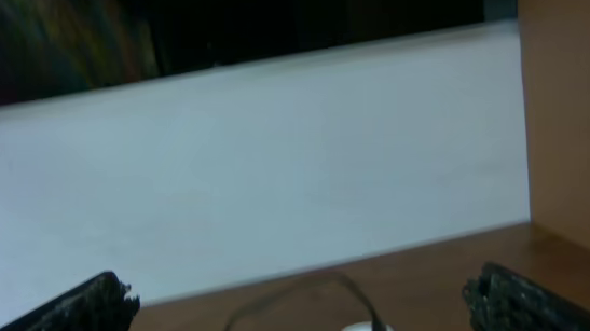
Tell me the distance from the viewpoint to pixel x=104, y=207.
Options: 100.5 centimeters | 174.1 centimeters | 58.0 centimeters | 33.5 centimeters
58.0 centimeters
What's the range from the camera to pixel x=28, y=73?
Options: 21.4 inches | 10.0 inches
21.4 inches
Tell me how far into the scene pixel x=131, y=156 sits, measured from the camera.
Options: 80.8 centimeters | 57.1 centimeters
57.1 centimeters
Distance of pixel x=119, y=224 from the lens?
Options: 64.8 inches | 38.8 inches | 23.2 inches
23.2 inches
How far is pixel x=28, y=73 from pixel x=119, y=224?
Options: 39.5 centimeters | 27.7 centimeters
27.7 centimeters
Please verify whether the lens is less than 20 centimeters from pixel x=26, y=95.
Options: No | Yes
No
